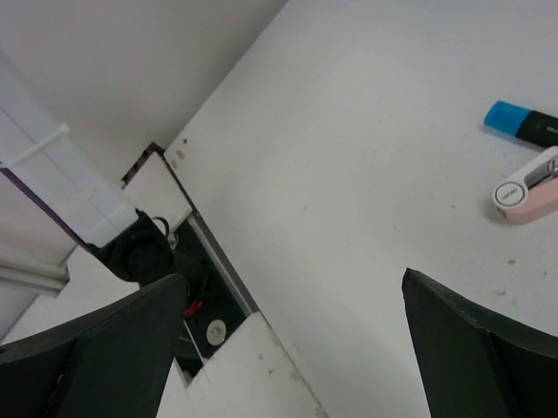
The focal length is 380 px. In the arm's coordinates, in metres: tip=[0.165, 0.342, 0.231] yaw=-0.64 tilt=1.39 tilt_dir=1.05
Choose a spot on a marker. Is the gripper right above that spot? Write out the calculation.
Marker: at (531, 126)
Where the gripper would land: (438, 355)
Gap right in the picture ≈ 0.113 m
Gap up in the picture ≈ 0.169 m
Picture right, in the arm's axes = (cos(yaw), sin(yaw)) = (cos(-0.64), sin(-0.64)) = (0.802, -0.597)
Picture up, in the arm's axes = (-sin(yaw), cos(yaw)) = (0.597, 0.802)
Move = gap right · picture right + gap up · picture up = 0.113 · (0.802, -0.597) + 0.169 · (0.597, 0.802) = (0.192, 0.068) m
New position = tip + move = (0.165, 0.342) + (0.192, 0.068) = (0.357, 0.410) m
Length of the move = √(0.192² + 0.068²) = 0.204 m
Lined up (within 0.02 m)? 0.204 ≥ 0.02, so no
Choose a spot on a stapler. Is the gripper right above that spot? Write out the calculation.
Stapler: at (540, 188)
Where the gripper would land: (438, 355)
Gap right in the picture ≈ 0.104 m
Gap up in the picture ≈ 0.108 m
Picture right, in the arm's axes = (cos(yaw), sin(yaw)) = (cos(-0.64), sin(-0.64)) = (0.802, -0.597)
Picture up, in the arm's axes = (-sin(yaw), cos(yaw)) = (0.597, 0.802)
Move = gap right · picture right + gap up · picture up = 0.104 · (0.802, -0.597) + 0.108 · (0.597, 0.802) = (0.148, 0.025) m
New position = tip + move = (0.165, 0.342) + (0.148, 0.025) = (0.313, 0.367) m
Length of the move = √(0.148² + 0.025²) = 0.150 m
Lined up (within 0.02 m)? 0.150 ≥ 0.02, so no
